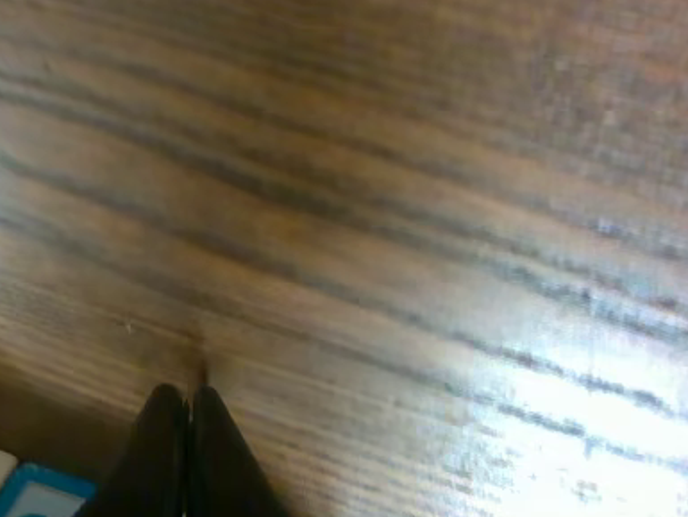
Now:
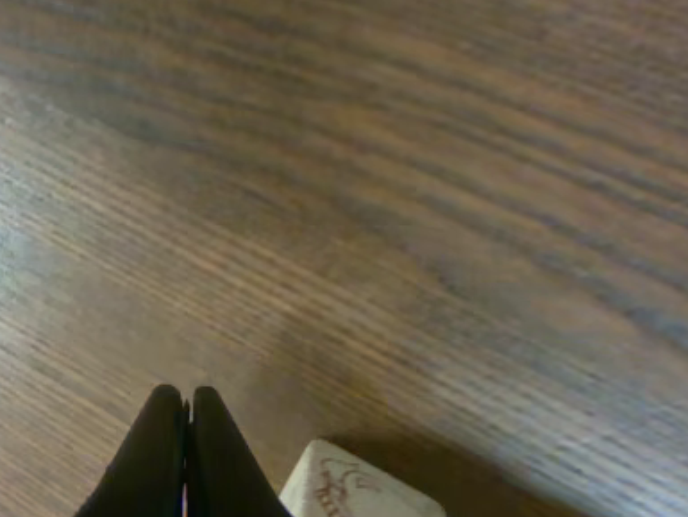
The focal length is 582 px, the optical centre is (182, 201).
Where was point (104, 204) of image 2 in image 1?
out of view
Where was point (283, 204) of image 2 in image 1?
out of view
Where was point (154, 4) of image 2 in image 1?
out of view
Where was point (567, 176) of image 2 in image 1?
out of view
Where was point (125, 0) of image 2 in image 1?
out of view
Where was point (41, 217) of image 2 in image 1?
out of view
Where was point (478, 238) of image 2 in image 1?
out of view
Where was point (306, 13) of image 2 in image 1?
out of view
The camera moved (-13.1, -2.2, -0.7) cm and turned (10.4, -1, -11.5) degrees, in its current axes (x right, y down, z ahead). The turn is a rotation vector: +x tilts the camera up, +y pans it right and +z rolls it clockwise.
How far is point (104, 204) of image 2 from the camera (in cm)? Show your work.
Same point in image 1: out of view, so can't triangulate
Depth by eye: about 13.3 cm
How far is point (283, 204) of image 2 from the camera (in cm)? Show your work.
Same point in image 1: out of view, so can't triangulate
Depth by eye: about 12.1 cm
